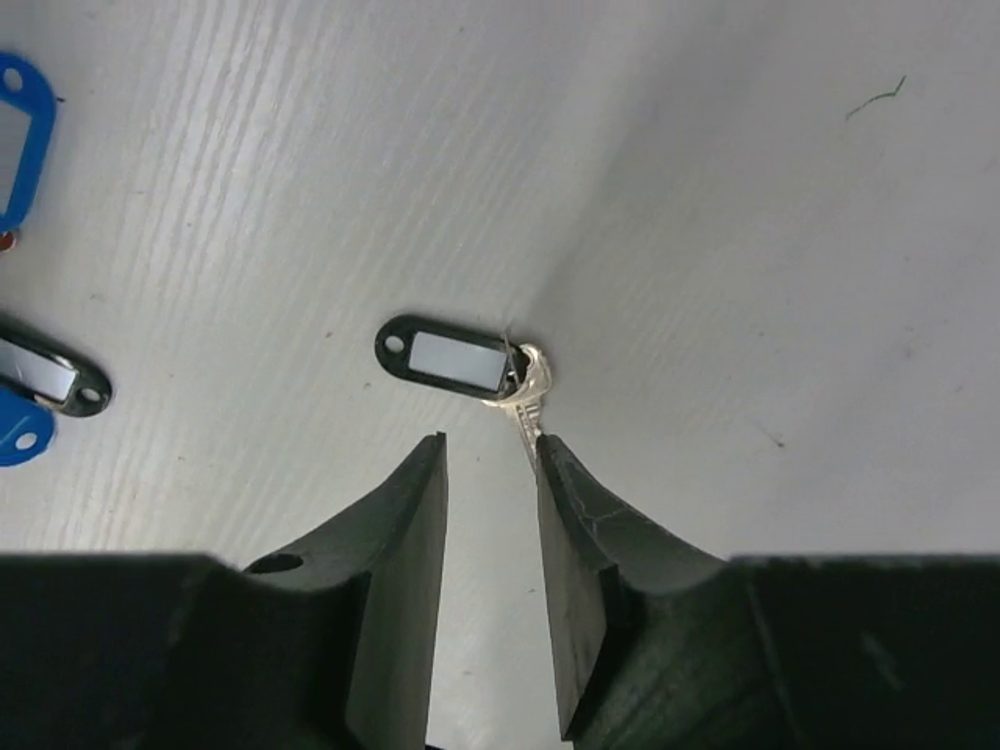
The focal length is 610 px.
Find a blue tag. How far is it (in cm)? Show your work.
Location: (25, 92)
Opposite edges: (28, 63), (28, 213)
Size in the image = 213 − 63 = 150 px
Physical size ≈ 3.9 cm
Depth = focal length × physical size ÷ size in the image = 610 × 3.9 ÷ 150 = 15.9 cm
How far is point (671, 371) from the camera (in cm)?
20.1
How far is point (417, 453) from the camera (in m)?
0.127
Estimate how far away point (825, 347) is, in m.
0.200
